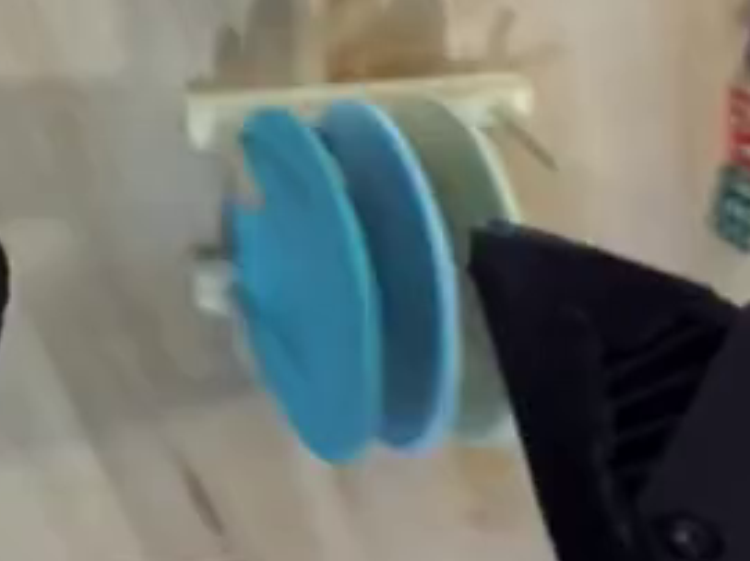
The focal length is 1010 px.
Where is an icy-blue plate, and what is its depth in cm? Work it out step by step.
Pixel: (397, 272)
Edges: (368, 107), (436, 437)
Span in the image = √((436 − 368)² + (437 − 107)²) = 337 px
True span ≈ 9.8 cm
Depth = focal length × true span / span in the image = 1010 × 9.8 / 337 = 29.4 cm
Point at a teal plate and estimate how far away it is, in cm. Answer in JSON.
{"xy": [303, 283], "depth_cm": 32.0}
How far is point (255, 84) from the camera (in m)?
0.37
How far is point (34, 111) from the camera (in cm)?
36.0
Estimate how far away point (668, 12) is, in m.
0.38
